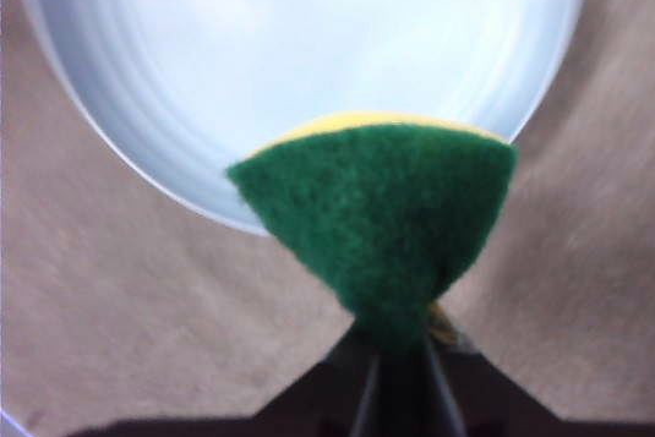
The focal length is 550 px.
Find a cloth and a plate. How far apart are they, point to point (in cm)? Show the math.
Cloth: at (380, 214), depth: about 10.3 cm
Plate: at (295, 23), depth: about 28.9 cm
Gap in the image plane: about 11.0 cm
Depth gap = 28.9 - 10.3 = 18.6 cm
Straight-line distance = sqrt(gap in the image plane^2 + depth gap^2) = sqrt(11.0^2 + 18.6^2) = 21.6 cm
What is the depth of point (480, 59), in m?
0.28
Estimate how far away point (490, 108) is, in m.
0.26
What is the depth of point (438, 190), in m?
0.11
